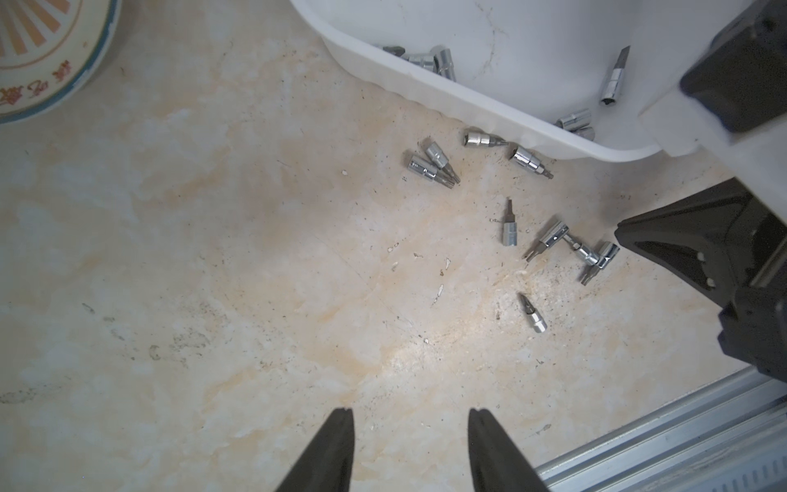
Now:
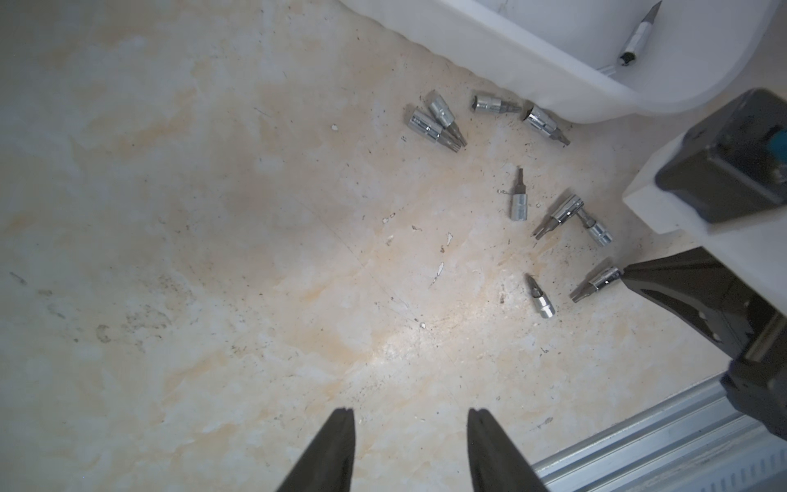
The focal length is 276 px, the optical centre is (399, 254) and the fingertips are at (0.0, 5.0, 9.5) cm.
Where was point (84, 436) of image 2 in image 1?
[138, 439]
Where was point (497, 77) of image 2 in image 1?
[482, 126]
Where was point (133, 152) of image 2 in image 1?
[179, 202]
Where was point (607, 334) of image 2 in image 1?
[599, 346]
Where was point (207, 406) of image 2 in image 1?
[239, 414]
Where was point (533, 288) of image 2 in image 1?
[526, 306]
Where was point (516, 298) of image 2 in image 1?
[511, 315]
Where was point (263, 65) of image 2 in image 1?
[284, 125]
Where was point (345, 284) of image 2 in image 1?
[356, 306]
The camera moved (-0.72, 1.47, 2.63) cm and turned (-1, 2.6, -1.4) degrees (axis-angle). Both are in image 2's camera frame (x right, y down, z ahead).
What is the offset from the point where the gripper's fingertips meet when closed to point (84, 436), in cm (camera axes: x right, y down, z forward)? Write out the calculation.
Same point in image 1: (138, 439)
Lens distortion: small
With the camera's turn undone = (138, 439) rotated by (1, -2.6, 1.4) degrees = (112, 434)
Shift in x = 112 - 84 = 28 px
Pixels from centre = 112 - 399 = -287 px
Depth = (focal length * move right - pixels from centre * move ahead) / shift = (276 * (-0.72) - (-287) * 2.63) / 28 = (-198.72 - (-754.81)) / 28 = 556.09 / 28 = 19.9 cm
Right of the camera ~ -22.9 cm
Down from the camera ~ 12.3 cm
Offset = (right, down, depth) - fingertips = (-22.9, 12.3, 19.9) - (0.0, 5.0, 9.5) = (-22.9, 7.3, 10.4) cm
Between the fingers? no
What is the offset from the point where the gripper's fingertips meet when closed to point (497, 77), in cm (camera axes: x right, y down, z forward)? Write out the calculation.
Same point in image 1: (482, 126)
Lens distortion: small
With the camera's turn undone = (482, 126) rotated by (1, -2.6, 1.4) degrees = (472, 124)
Shift in y = 124 - 77 = 47 px
Pixels from centre = 124 - 254 = -130 px
Depth = (focal length * move down - pixels from centre * move ahead) / shift = (276 * 1.47 - (-130) * 2.63) / 47 = (405.72 - (-341.9)) / 47 = 747.62 / 47 = 15.9 cm
Right of the camera ~ 5.7 cm
Down from the camera ~ -9.6 cm
Offset = (right, down, depth) - fingertips = (5.7, -9.6, 15.9) - (0.0, 5.0, 9.5) = (5.7, -14.6, 6.4) cm
Between the fingers? no
